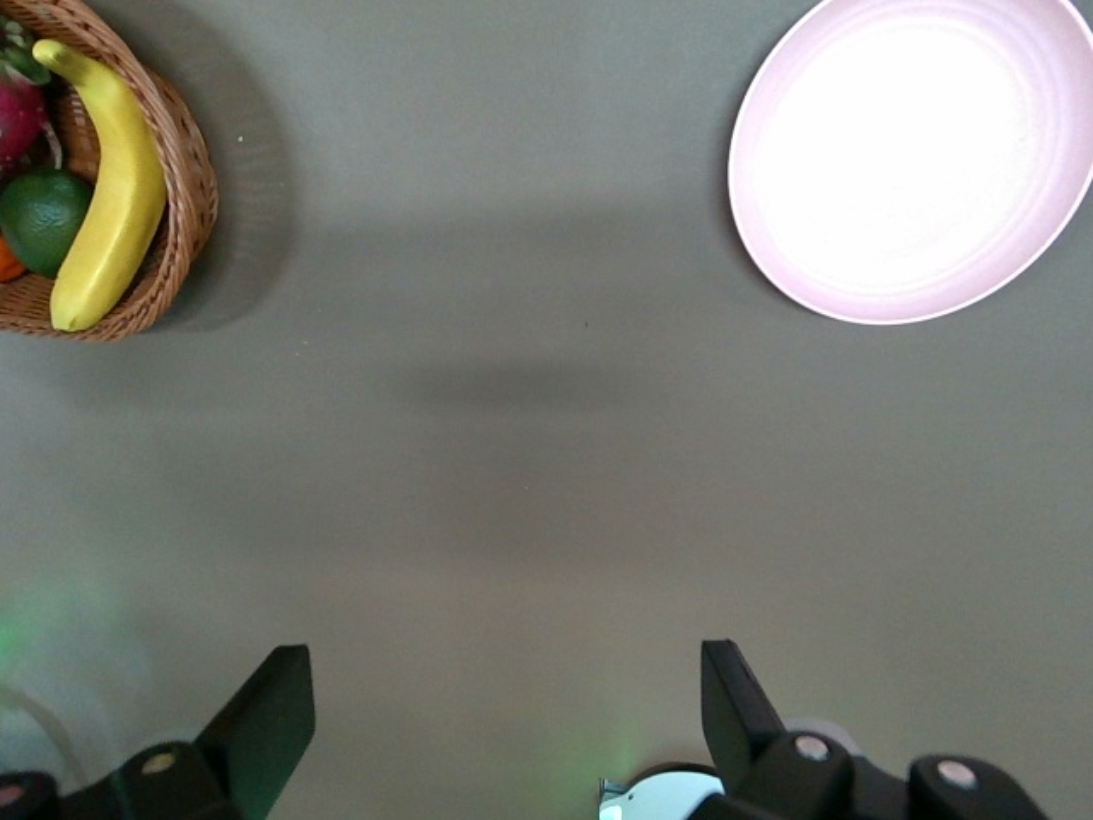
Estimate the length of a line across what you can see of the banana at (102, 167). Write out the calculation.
Physical span ≈ 16.5 cm
Edges: (96, 62), (112, 307)
Span in pixels = sqrt((112 - 96)^2 + (307 - 62)^2) = 246 px
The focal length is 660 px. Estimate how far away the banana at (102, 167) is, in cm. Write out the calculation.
Distance = focal length * physical span / span in pixels = 660 * 16.5 / 246 = 44.3 cm
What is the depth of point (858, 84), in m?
0.381
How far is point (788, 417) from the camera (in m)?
0.474
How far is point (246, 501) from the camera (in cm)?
61.3
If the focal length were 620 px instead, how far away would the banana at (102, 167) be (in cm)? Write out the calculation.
Distance = focal length * physical span / span in pixels = 620 * 16.5 / 246 = 41.6 cm
